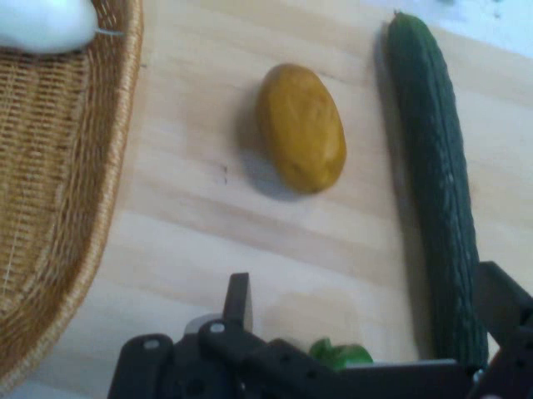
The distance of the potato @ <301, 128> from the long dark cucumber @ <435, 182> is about 10.3 cm.
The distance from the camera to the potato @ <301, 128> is 32.2 cm.
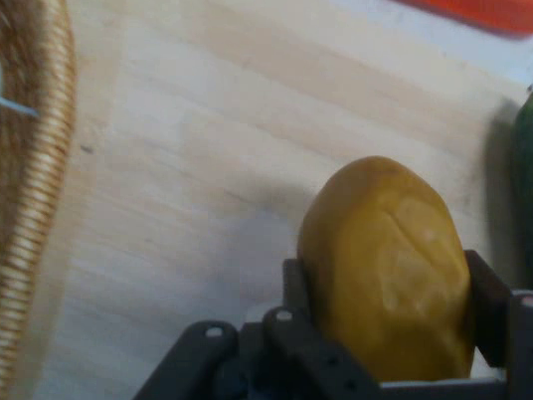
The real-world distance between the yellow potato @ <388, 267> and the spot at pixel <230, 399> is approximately 5.4 cm.
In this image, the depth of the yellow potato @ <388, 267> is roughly 15.6 cm.
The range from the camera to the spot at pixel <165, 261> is 25.3 cm.
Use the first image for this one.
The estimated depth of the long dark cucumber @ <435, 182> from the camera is 34.9 cm.
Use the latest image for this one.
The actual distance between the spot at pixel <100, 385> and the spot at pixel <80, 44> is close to 14.3 cm.
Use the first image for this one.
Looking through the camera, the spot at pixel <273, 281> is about 35.2 cm away.
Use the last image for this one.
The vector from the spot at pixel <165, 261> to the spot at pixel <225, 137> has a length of 6.0 cm.
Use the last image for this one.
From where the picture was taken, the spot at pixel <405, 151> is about 27.7 cm away.
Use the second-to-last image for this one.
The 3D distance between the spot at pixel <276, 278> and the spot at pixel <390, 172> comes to 11.9 cm.
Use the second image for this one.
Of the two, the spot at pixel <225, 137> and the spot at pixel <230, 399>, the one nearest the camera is the spot at pixel <230, 399>.
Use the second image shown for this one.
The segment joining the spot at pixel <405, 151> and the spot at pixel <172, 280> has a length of 12.0 cm.
